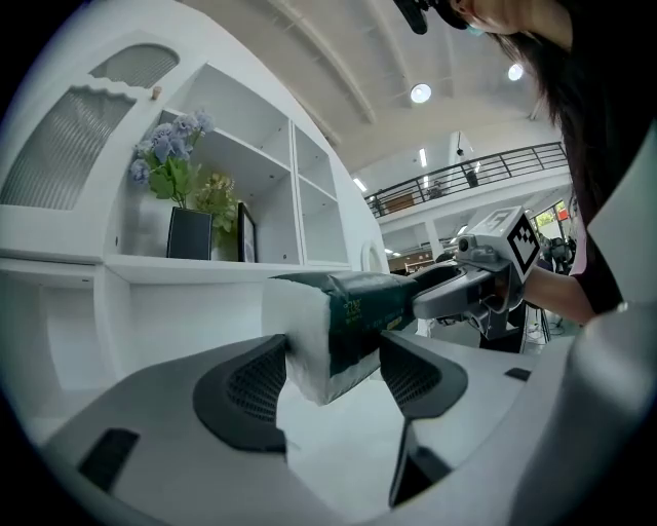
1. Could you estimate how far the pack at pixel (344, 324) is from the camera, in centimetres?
about 7.8 centimetres
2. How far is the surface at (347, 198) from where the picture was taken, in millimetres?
about 1570 millimetres
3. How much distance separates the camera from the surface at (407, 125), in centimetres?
about 386.0 centimetres
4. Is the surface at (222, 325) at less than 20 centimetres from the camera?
no
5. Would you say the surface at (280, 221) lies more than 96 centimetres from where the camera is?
no
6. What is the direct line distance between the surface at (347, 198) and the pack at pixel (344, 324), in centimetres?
about 165.1 centimetres
